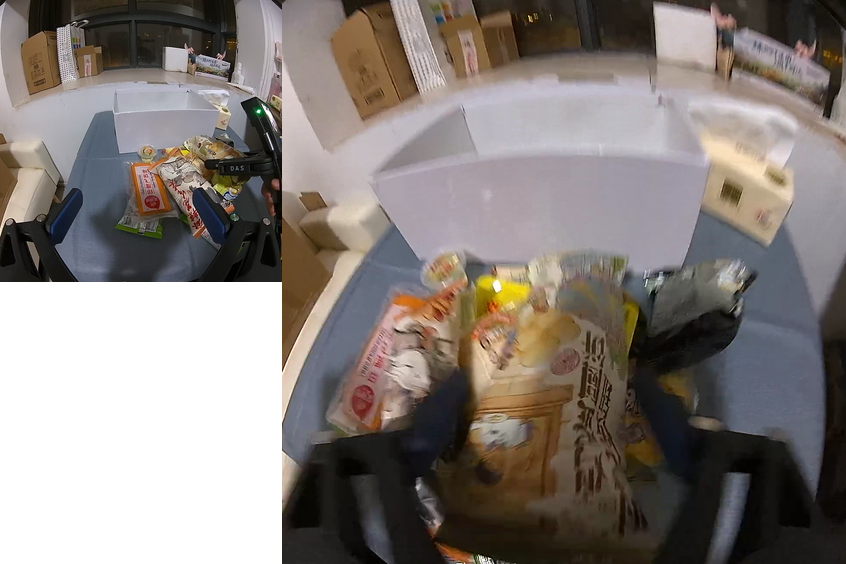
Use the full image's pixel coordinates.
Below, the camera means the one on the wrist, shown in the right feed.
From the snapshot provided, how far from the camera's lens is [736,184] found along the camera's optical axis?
0.755 ft

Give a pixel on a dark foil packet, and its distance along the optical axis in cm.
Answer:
(696, 312), 14.9 cm

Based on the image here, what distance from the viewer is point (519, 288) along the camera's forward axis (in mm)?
201

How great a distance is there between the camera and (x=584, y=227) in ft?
0.667

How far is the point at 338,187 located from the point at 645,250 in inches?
39.05

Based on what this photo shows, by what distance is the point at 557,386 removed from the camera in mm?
84

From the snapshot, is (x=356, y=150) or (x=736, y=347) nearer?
(x=736, y=347)

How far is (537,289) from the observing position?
13.8 cm

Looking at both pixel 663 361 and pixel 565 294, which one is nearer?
pixel 565 294

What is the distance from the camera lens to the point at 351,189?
2.079ft

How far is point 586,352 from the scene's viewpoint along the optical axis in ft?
0.309

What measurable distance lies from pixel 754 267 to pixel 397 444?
0.313 m

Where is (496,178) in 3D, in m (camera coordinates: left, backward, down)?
(0.048, -0.177, -0.074)

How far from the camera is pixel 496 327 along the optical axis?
0.541ft

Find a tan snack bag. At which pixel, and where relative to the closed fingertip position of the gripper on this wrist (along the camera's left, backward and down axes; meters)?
(535, 443), offset (0.001, 0.057, 0.003)

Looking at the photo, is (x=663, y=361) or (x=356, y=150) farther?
(x=356, y=150)

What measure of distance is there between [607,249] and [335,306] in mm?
343

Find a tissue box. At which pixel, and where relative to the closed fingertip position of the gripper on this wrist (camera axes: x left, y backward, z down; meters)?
(748, 195), offset (-0.204, -0.099, -0.141)

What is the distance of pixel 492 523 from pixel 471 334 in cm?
12.6

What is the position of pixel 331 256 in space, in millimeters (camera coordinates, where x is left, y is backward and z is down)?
(905, -751, -121)
